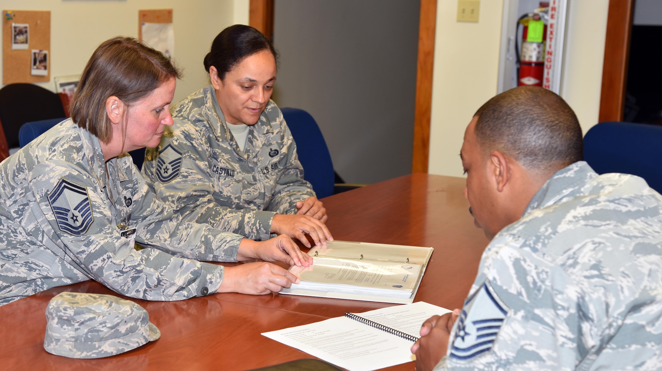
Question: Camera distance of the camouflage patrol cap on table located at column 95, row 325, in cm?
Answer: Close to 200 cm.

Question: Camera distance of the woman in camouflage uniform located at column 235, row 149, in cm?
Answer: Close to 320 cm.

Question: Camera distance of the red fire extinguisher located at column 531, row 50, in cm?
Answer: Close to 450 cm.

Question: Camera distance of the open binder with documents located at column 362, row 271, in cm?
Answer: Close to 250 cm.

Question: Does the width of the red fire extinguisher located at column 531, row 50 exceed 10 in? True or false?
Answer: false

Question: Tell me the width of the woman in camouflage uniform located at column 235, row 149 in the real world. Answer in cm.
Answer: 51 cm or so.

